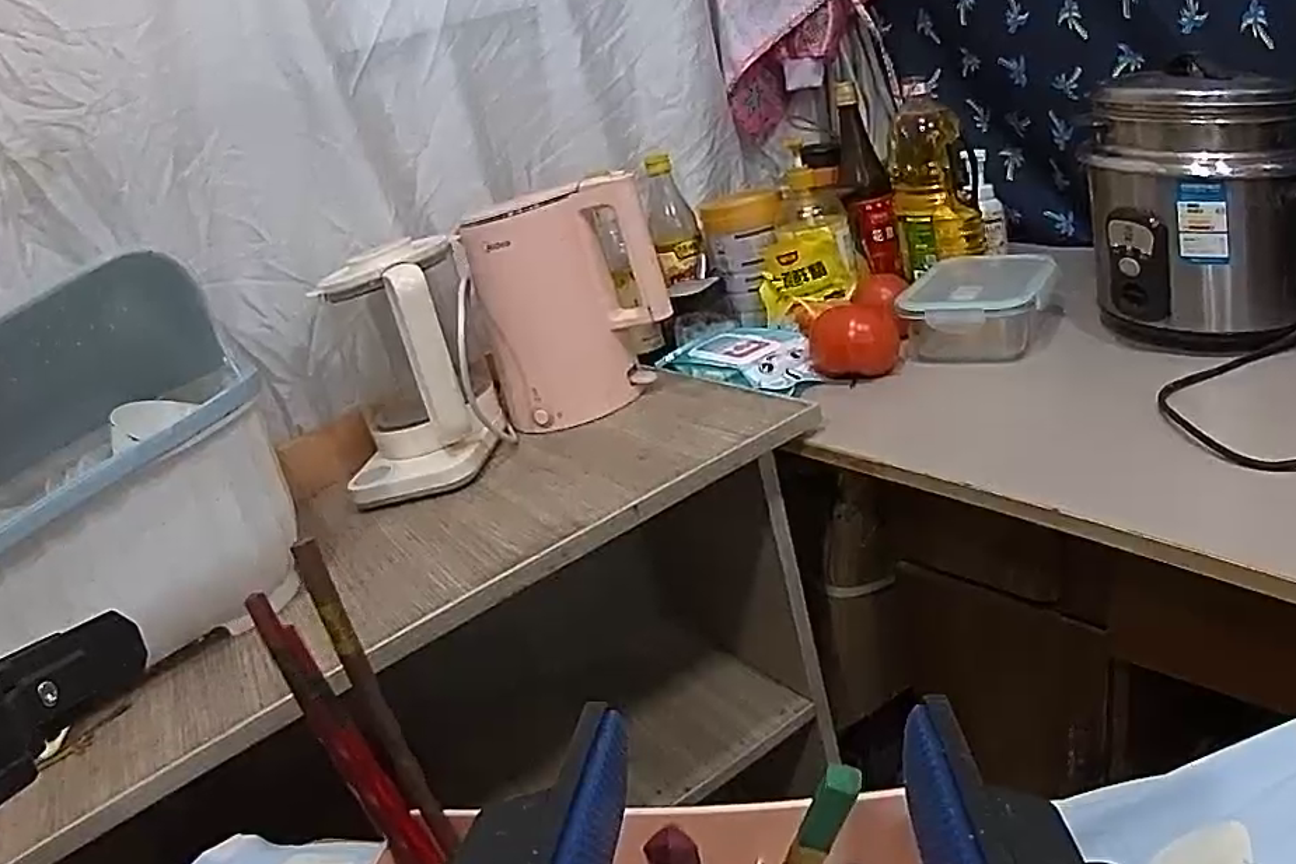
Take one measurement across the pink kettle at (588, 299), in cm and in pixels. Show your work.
Physical span: about 17.4 cm
Edge pixels: (492, 326), (663, 279)
Span in the image = sqrt((663 - 492)^2 + (326 - 279)^2) = 177 px
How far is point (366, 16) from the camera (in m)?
0.771
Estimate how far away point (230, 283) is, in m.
0.748
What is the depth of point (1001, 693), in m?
0.933
